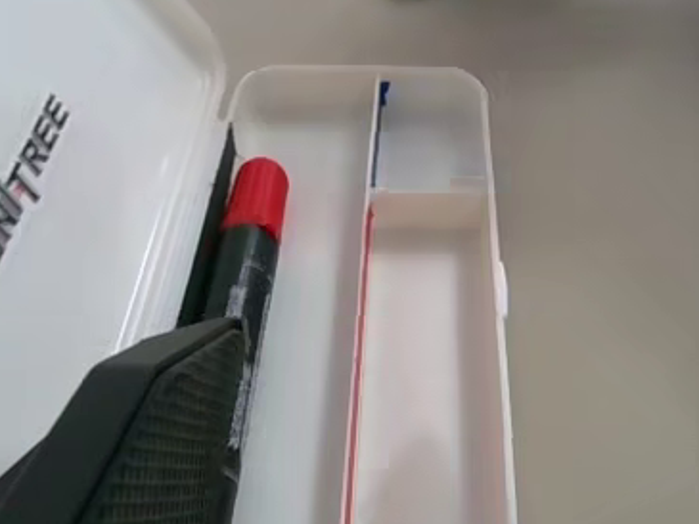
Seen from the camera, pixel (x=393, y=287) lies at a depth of 22 centimeters.
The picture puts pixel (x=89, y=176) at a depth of 19 centimeters.
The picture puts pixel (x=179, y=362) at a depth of 8 centimeters.
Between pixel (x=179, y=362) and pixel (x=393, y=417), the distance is 11 centimeters.
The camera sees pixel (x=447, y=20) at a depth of 31 centimeters.
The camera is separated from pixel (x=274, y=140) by 26 centimeters.
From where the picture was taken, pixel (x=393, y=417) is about 19 centimeters away.
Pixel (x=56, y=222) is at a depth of 18 centimeters.
